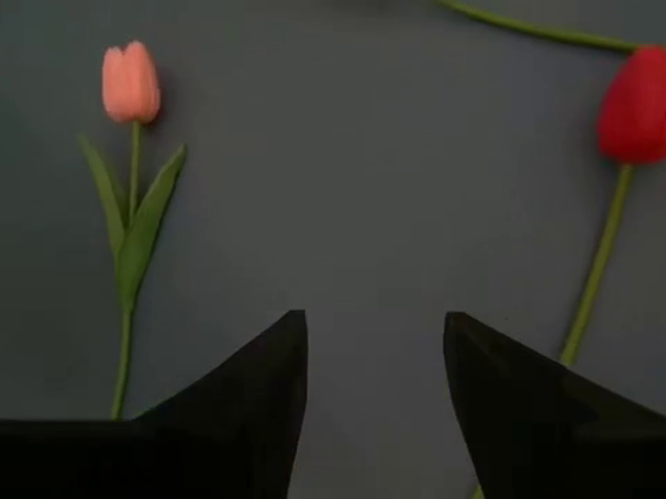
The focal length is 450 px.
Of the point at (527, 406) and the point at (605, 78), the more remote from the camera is the point at (605, 78).
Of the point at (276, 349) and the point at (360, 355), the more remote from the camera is the point at (360, 355).
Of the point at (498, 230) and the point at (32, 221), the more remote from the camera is the point at (32, 221).
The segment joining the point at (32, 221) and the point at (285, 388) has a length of 31 cm.
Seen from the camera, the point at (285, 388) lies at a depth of 8 cm.
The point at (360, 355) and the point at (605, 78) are 18 cm apart.
